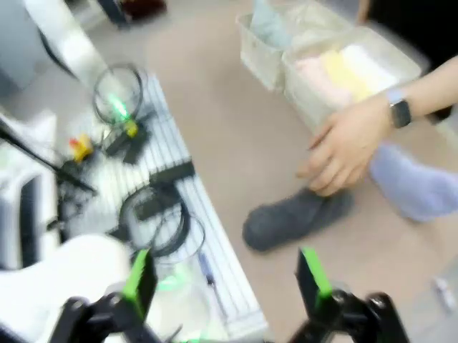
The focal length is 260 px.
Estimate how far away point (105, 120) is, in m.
0.88
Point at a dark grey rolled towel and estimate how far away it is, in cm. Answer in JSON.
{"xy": [298, 217], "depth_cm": 43.0}
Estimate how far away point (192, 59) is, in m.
0.81
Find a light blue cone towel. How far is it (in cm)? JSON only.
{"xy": [415, 190], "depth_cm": 36.7}
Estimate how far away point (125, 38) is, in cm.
279.8
